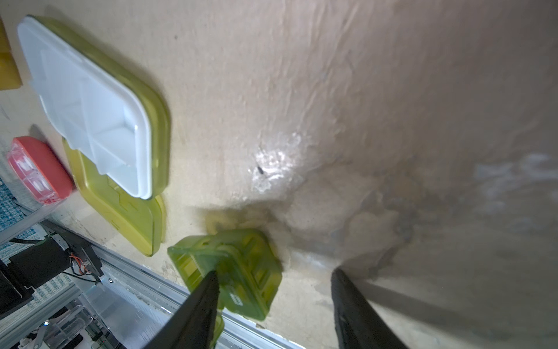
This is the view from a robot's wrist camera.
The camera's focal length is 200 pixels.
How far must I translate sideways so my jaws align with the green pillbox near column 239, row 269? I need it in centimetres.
Something like 1.8 centimetres to the left.
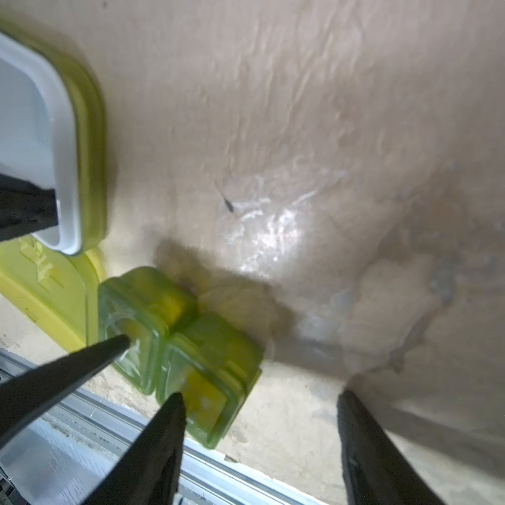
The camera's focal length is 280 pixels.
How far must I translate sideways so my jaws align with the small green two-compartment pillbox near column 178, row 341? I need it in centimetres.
Something like 2.9 centimetres to the left.
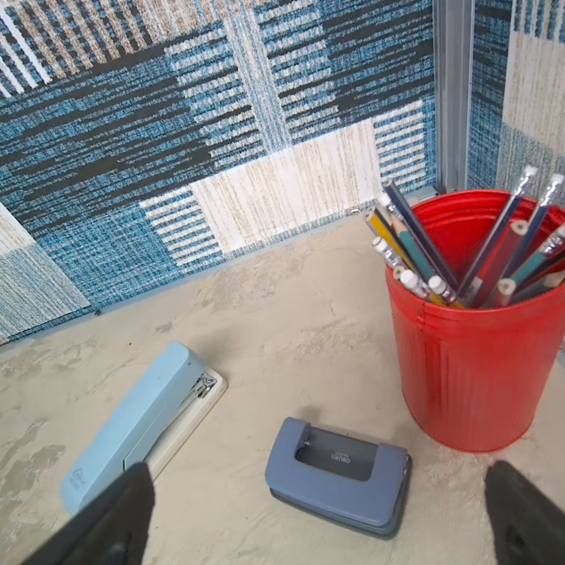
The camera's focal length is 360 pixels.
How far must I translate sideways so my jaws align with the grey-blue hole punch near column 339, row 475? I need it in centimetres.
Something like 1.4 centimetres to the right.
